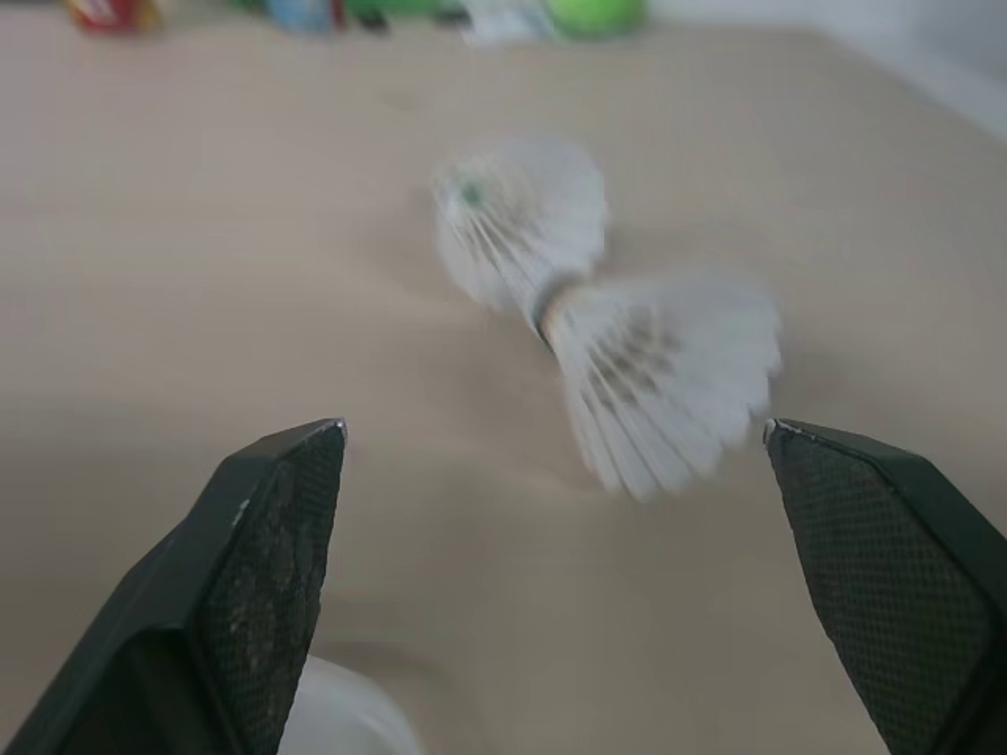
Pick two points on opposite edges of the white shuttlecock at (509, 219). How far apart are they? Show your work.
Physical size: about 6.4 cm
Opposite edges: (440, 251), (602, 178)
Size in the image = sqrt((602 - 440)^2 + (251 - 178)^2) = 178 px
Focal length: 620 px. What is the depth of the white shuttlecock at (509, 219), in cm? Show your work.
Distance from the camera = focal length * physical size / size in the image = 620 * 6.4 / 178 = 22.3 cm
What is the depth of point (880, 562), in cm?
7.2
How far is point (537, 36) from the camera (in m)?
0.47
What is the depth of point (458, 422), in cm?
17.2
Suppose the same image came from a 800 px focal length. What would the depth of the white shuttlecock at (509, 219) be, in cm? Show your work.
Distance from the camera = focal length * physical size / size in the image = 800 * 6.4 / 178 = 28.8 cm
